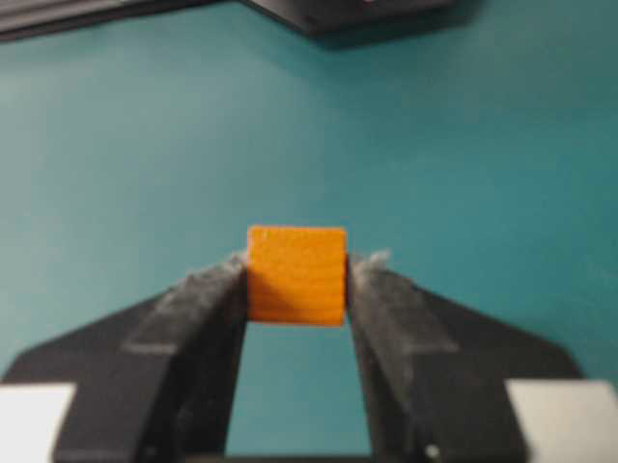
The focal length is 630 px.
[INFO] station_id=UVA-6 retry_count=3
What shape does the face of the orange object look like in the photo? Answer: Square
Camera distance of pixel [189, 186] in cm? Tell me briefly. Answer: 35.6 centimetres.
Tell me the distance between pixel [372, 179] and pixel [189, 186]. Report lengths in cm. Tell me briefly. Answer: Just about 10.4 centimetres.
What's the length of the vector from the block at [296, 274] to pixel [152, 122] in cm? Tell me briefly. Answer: About 25.0 centimetres apart.
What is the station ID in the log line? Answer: UVA-6
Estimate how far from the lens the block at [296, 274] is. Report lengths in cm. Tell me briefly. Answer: Maybe 14.3 centimetres.
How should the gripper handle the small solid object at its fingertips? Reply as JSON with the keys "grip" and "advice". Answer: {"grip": "pinch opposite sides", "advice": "close gently and check that it is held before lifting"}
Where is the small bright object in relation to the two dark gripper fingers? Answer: Between their tips
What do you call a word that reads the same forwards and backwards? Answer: A palindrome
